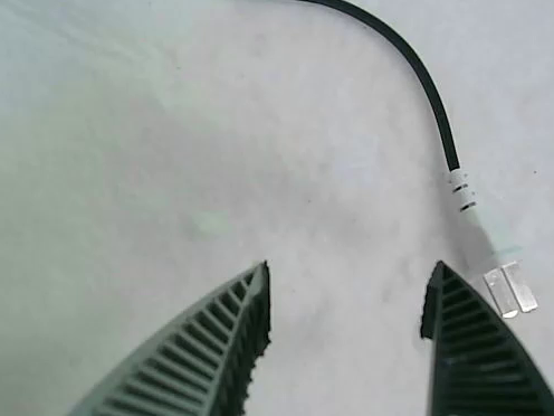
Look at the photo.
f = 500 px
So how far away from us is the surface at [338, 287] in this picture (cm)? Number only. 18.1
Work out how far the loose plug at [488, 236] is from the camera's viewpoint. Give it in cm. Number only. 16.3
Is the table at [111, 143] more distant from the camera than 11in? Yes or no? no
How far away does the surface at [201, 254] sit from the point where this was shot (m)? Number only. 0.186
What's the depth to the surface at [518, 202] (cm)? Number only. 18.2
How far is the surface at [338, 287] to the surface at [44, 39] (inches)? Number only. 5.9
